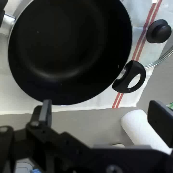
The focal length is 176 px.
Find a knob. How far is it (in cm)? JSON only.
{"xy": [159, 32], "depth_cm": 42.3}
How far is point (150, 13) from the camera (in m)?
0.443
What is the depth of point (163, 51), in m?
0.522
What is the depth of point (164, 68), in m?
0.563
